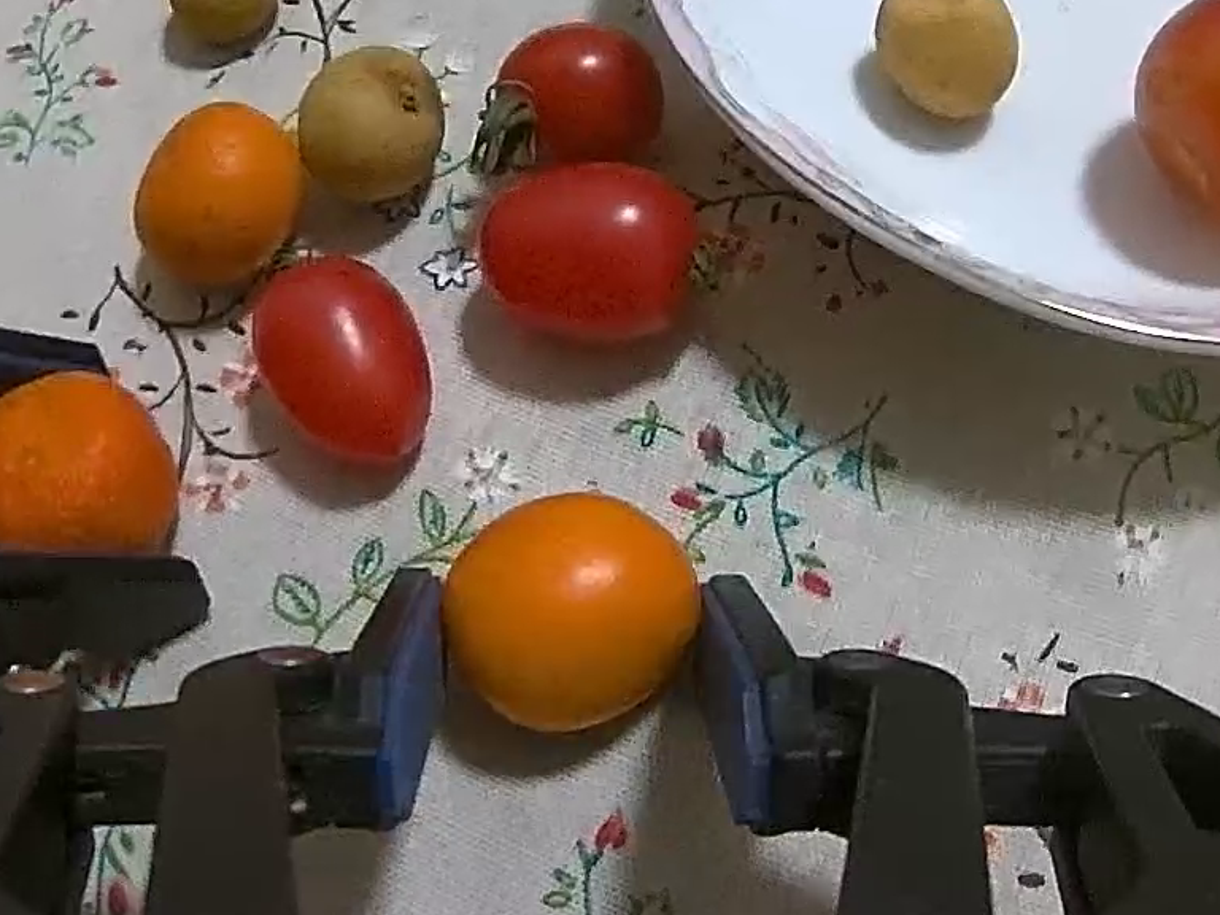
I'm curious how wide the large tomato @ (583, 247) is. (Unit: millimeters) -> 33 mm.
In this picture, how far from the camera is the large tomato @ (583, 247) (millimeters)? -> 177 mm.
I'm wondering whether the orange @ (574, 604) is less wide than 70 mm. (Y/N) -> Y.
